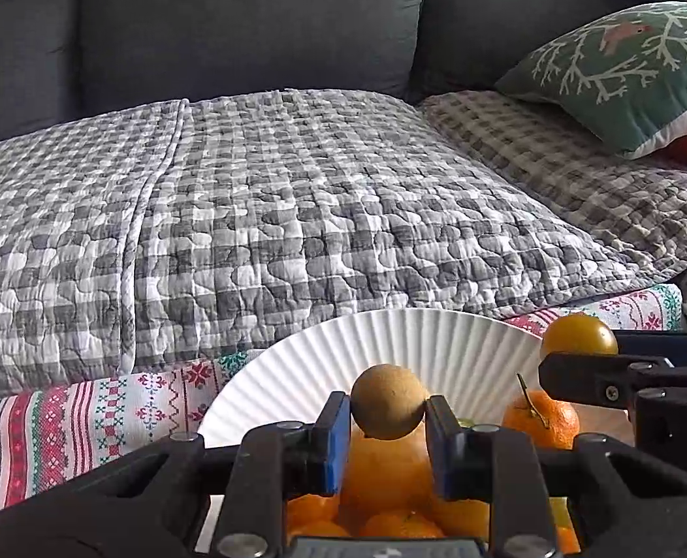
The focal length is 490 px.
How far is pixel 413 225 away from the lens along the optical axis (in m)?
0.349

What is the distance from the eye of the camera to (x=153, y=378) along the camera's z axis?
0.285 meters

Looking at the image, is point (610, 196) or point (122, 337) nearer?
point (122, 337)

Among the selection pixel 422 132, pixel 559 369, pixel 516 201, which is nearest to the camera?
pixel 559 369

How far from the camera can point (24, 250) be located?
0.305 meters

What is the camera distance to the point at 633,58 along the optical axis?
1.386 feet

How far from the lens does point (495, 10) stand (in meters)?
0.727

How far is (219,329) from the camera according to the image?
1.000 ft

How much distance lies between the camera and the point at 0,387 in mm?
266

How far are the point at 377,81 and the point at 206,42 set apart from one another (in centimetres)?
28.2

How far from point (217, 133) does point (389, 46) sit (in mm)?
339

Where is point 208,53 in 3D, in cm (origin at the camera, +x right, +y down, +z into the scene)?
(-21.3, -34.6, 67.4)

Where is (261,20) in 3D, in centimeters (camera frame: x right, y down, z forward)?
(-13.3, -39.6, 66.7)

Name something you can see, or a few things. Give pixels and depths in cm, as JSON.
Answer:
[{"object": "white fluted paper plate", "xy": [401, 342], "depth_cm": 27.8}, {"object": "stem", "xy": [542, 418], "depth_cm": 20.3}, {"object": "green snowflake cushion", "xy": [642, 68], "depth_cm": 40.9}, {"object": "small round tan fruit", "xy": [388, 401], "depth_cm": 14.6}, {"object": "checked grey quilt", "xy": [270, 211], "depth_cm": 35.5}]

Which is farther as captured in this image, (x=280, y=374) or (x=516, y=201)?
(x=516, y=201)

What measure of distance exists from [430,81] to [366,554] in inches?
32.21

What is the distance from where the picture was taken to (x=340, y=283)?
0.322 m

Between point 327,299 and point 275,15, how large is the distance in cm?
55.4
